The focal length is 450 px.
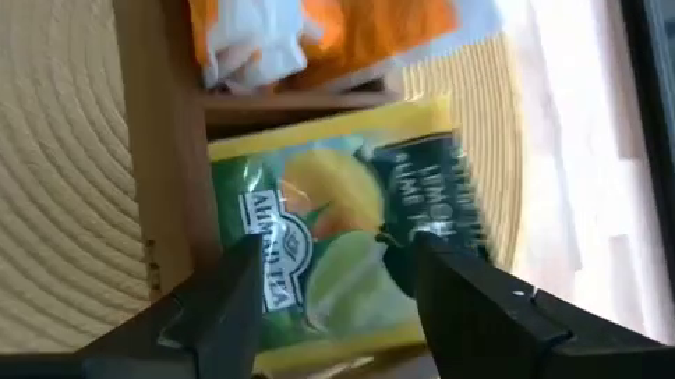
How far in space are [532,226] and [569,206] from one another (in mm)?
46

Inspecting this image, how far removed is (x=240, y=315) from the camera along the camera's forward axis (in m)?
0.079

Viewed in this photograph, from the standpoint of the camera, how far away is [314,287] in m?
0.115

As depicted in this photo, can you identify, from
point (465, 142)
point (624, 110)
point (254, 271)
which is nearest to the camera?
point (254, 271)

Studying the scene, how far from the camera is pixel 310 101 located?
128mm

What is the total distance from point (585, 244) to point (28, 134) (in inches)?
12.48

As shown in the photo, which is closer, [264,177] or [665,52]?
[264,177]

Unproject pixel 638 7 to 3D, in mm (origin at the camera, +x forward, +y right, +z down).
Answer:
(380, 242, -147)

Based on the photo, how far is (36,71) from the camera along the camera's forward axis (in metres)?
0.129

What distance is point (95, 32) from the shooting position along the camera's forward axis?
14.1cm

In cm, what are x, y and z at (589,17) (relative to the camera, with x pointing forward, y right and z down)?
(35.0, 18.7, -12.9)

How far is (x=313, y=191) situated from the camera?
0.388ft

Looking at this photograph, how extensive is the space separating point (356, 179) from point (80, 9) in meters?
0.105

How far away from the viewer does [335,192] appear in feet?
0.390

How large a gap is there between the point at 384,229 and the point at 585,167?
256 millimetres

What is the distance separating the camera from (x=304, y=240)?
11.6 cm

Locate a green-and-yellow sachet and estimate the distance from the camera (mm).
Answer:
(342, 257), 117 mm

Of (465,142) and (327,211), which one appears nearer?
(327,211)
